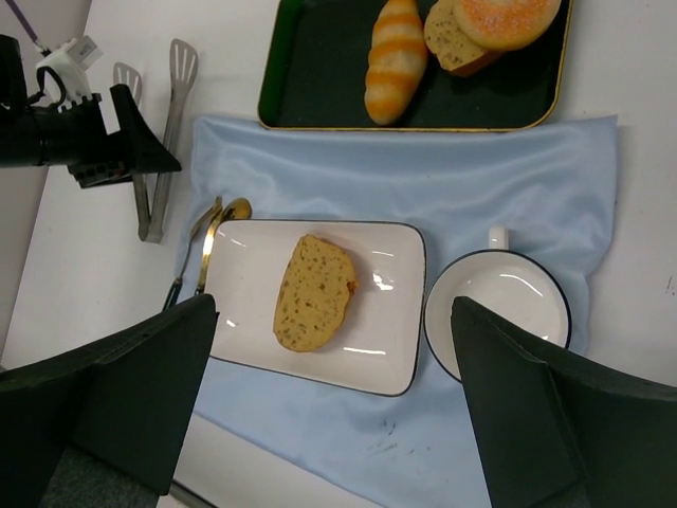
Getting the blue cloth at 542,180 to the white plate at 370,357 means moving it which way on screen, right or left?
=> left
In the picture, would the bread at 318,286 be moved right or left to get to the blue cloth at 542,180?
=> right
Horizontally, relative to the blue cloth at 542,180, is the black tray at 315,69 left or right in the picture?
=> left
